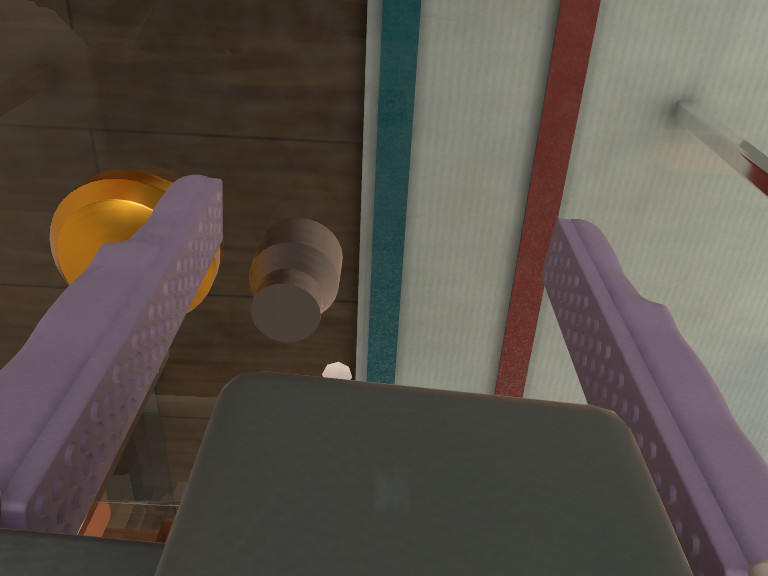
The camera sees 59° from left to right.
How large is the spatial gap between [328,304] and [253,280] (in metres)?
0.031

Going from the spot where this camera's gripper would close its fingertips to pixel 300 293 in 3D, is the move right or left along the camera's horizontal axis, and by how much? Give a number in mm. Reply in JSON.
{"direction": "left", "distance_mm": 31}

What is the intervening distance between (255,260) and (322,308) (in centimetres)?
3.2

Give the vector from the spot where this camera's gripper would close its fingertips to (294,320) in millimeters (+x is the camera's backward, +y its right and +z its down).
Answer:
(-85, -34, 27)

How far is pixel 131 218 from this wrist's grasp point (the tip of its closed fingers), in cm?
13.7

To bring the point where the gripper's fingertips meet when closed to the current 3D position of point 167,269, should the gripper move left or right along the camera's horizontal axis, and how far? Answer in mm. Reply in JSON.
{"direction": "left", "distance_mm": 40}

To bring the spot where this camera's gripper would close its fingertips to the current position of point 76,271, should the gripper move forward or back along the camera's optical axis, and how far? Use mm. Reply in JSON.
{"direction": "forward", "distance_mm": 107}

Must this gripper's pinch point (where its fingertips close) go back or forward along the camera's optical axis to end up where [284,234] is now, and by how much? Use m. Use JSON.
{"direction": "forward", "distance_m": 0.101}

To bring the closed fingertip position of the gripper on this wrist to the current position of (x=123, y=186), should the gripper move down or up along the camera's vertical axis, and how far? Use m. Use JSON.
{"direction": "up", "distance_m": 0.025}

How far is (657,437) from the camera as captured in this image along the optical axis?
0.330ft

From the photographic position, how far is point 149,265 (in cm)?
12.3

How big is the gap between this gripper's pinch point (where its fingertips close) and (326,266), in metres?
0.099

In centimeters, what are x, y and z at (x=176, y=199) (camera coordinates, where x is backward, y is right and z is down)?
(-14.7, -4.5, -1.9)

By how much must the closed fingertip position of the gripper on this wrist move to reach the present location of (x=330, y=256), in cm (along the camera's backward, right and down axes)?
(-10.1, -2.2, 0.2)

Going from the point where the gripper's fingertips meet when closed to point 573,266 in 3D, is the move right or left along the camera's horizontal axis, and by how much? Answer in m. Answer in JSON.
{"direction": "right", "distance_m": 0.041}

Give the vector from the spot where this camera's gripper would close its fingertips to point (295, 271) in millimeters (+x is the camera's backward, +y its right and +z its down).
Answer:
(-86, -34, 8)

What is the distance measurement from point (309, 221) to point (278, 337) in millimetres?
52

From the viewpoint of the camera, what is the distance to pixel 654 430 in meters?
0.102

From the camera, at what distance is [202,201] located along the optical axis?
14.9cm

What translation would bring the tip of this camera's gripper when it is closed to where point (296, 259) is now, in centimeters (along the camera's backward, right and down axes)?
(-9.0, -3.4, 0.4)
